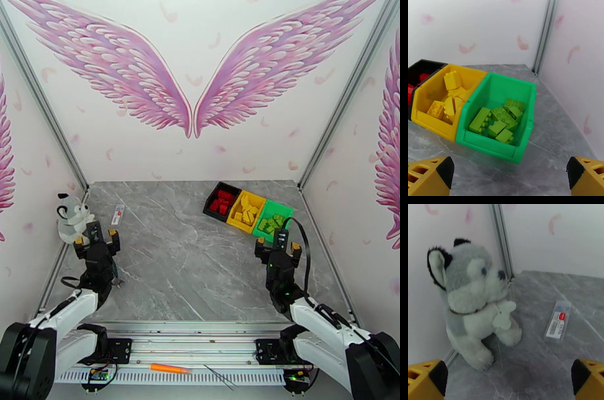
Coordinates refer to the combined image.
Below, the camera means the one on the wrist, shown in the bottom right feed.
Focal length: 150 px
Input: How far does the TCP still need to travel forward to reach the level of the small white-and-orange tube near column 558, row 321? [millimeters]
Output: 191
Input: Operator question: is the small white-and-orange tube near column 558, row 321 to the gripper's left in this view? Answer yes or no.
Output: No
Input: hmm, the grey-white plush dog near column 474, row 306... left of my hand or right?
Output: left
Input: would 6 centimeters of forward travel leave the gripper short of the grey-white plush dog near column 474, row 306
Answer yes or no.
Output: Yes
